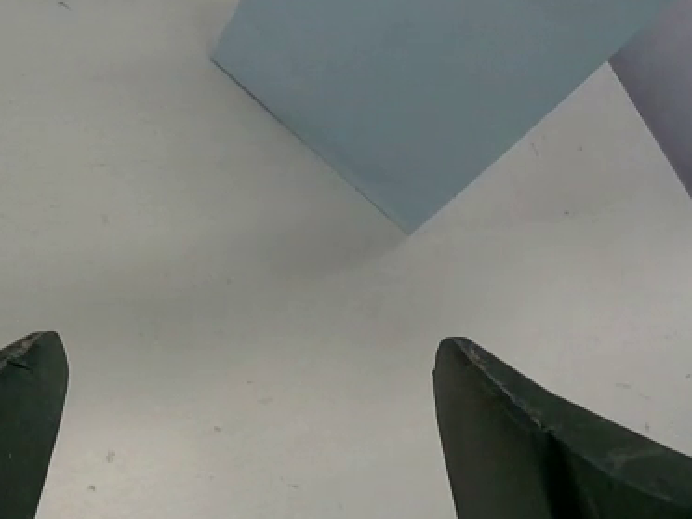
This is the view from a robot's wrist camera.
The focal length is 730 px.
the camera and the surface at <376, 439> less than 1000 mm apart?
yep
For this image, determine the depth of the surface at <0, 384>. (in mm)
Looks like 111 mm.
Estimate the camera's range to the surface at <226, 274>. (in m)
The surface at <226, 274> sits about 0.480 m away.
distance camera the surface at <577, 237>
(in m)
Approximately 0.671 m.
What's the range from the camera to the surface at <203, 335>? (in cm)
It's about 45.2 cm away.
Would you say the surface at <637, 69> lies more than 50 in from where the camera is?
nope
